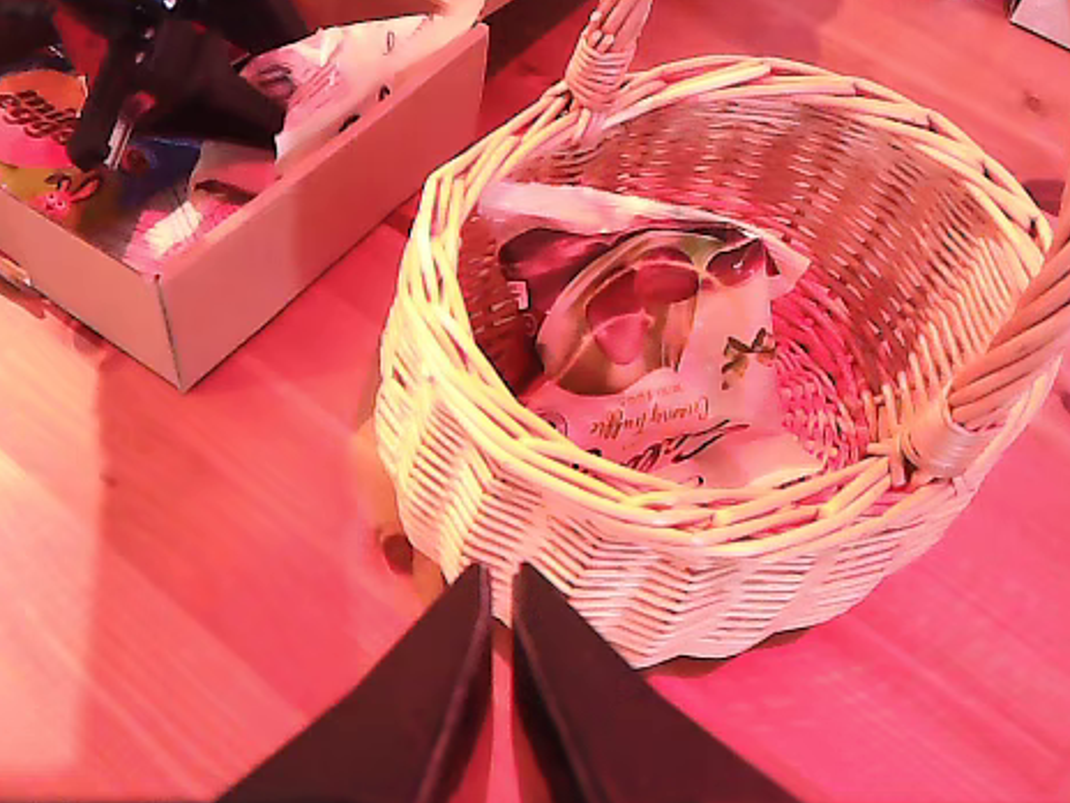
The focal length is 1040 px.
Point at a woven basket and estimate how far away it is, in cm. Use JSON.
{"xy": [653, 557], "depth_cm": 28.2}
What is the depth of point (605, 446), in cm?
35.4
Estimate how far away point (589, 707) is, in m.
0.093
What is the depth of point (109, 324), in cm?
40.3
